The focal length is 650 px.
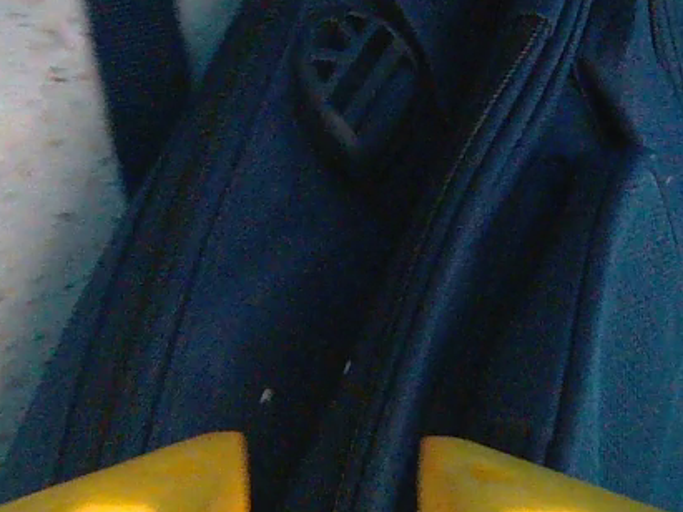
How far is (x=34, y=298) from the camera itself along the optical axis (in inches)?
5.74

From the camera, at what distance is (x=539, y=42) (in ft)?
0.45

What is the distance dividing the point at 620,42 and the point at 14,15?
13.7 centimetres

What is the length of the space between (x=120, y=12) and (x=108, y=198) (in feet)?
0.14

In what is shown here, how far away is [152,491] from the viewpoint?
0.07m

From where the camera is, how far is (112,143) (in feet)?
0.50

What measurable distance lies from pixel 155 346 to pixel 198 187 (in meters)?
0.03

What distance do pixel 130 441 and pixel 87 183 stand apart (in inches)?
2.83

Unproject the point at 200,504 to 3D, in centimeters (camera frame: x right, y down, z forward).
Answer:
(-1.6, 2.7, 7.2)

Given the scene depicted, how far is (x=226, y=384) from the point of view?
0.11m

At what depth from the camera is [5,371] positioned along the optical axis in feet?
0.48

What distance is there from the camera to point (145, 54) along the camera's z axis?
0.498 feet

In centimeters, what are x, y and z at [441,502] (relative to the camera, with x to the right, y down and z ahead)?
(1.2, 3.0, 8.1)

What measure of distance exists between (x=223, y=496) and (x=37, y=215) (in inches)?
3.57

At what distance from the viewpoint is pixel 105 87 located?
0.15 metres

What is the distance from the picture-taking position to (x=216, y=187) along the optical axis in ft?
0.36

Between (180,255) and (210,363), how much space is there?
19mm

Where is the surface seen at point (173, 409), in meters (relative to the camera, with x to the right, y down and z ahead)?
(-0.027, 0.025, 0.105)
